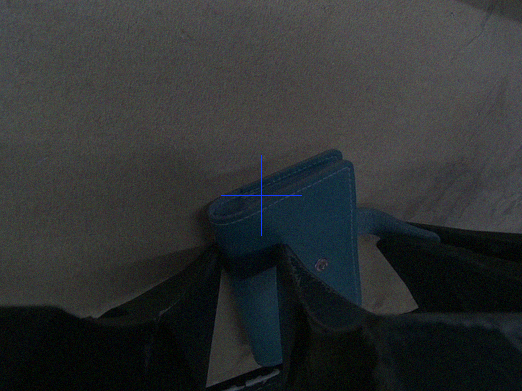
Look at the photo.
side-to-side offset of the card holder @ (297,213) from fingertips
Right 23 mm

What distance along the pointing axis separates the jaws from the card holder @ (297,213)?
Approximately 10 mm

